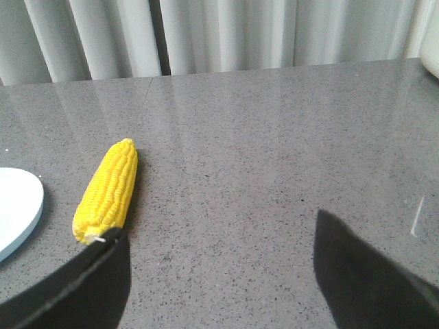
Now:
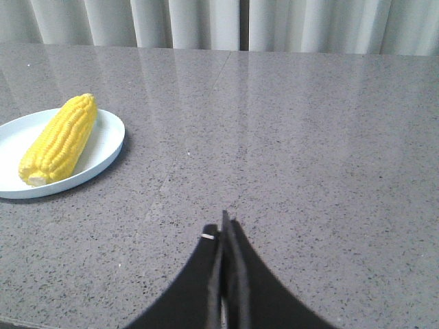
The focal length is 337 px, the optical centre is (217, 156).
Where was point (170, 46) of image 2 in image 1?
[88, 78]
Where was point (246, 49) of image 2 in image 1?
[168, 74]
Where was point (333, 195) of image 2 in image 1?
[261, 228]
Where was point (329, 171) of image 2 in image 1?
[256, 201]
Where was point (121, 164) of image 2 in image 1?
[43, 230]
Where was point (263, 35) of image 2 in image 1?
[182, 59]
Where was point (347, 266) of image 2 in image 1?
[280, 305]
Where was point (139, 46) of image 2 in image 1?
[54, 81]
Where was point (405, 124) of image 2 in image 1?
[320, 140]
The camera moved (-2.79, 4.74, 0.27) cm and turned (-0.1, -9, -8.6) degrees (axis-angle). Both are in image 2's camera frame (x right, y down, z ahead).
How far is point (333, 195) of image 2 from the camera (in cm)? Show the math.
Same point in image 1: (261, 228)
Lens distortion: small
With the camera's turn undone = (261, 228) rotated by (0.1, 9, 8.6) degrees = (304, 240)
Disparity in y = 240 - 195 = 45 px
Pixels from centre = 240 - 156 = 84 px
Depth = (focal length * move down - pixels from centre * move ahead) / disparity = (337 * 4.74 - 84 * 0.27) / 45 = (1597.38 - 22.68) / 45 = 1574.7 / 45 = 35.0 cm
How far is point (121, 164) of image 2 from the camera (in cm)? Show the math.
Same point in image 1: (43, 230)
Lens distortion: small
With the camera's turn undone = (43, 230) rotated by (0.1, 9, 8.6) degrees = (97, 203)
Disparity in y = 203 - 164 = 39 px
Pixels from centre = 203 - 156 = 47 px
Depth = (focal length * move down - pixels from centre * move ahead) / disparity = (337 * 4.74 - 47 * 0.27) / 39 = (1597.38 - 12.69) / 39 = 1584.69 / 39 = 40.6 cm
